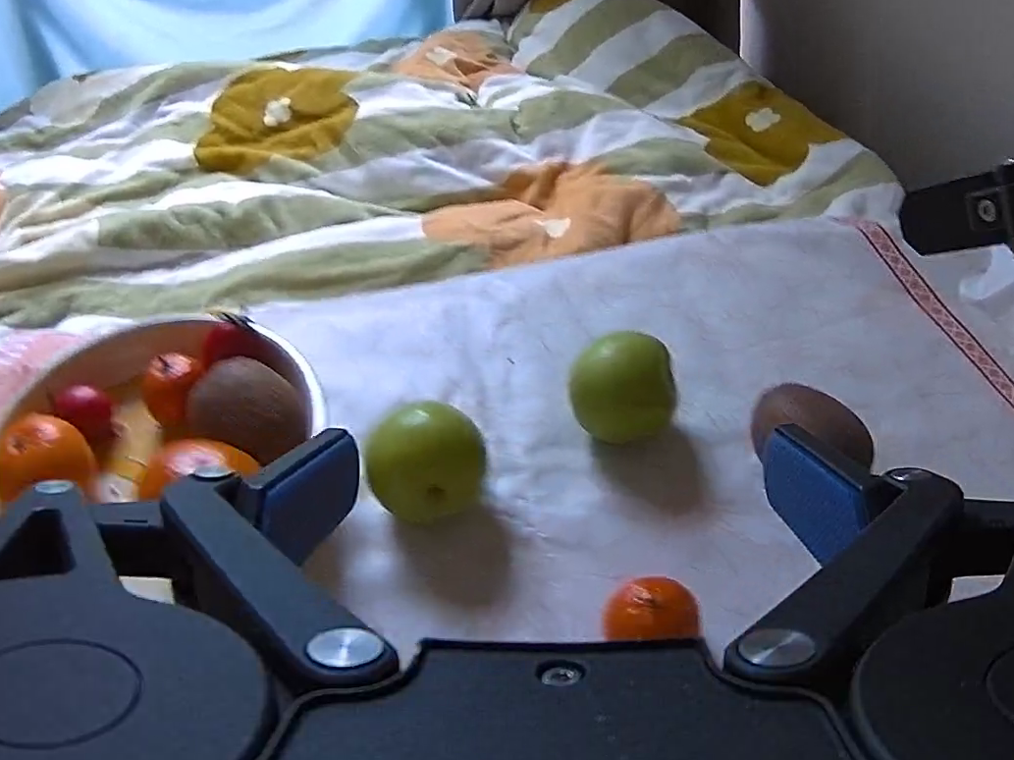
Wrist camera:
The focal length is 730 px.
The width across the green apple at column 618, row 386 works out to 4.9 cm.
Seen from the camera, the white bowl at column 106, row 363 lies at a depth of 35.4 cm.
